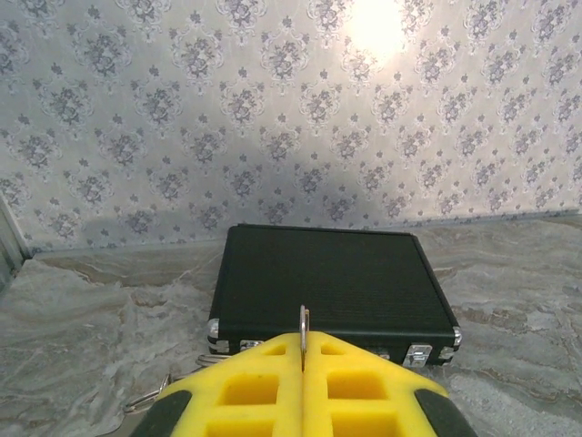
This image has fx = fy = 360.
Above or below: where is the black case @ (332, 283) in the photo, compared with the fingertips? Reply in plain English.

The black case @ (332, 283) appears above the fingertips in the photo.

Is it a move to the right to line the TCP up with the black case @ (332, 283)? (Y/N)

Y

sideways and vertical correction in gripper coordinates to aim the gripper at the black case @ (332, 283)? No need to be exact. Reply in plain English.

In the tool frame, pointing the fingers straight at the black case @ (332, 283) calls for a shift of 0.04 metres to the right and 0.20 metres down.

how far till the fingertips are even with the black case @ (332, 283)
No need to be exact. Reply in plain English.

Along the tool axis, the black case @ (332, 283) sits beyond the tool tip by 0.31 metres.

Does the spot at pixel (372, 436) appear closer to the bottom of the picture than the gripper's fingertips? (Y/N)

Y.

